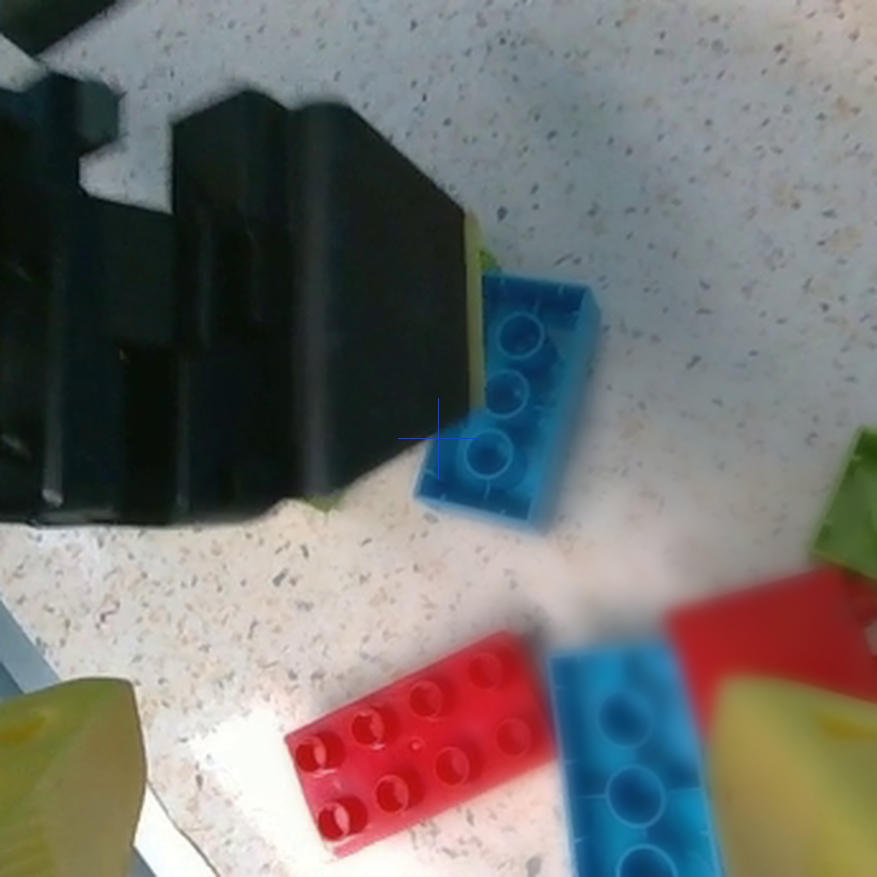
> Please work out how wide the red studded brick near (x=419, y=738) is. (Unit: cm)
3 centimeters.
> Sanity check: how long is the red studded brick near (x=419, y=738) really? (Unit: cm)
6 centimeters.
